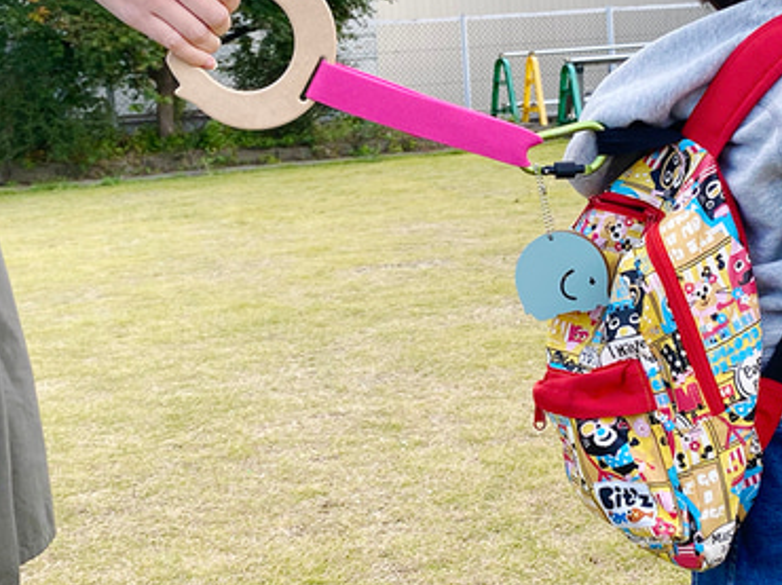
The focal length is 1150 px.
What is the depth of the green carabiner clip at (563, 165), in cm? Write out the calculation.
Opposite edges: (519, 168), (605, 161)
Real size: about 9.2 cm
Size in the image = sqrt((605 - 519)^2 + (168 - 161)^2) = 86 px
Depth = focal length * real size / size in the image = 1150 * 9.2 / 86 = 123.0 cm
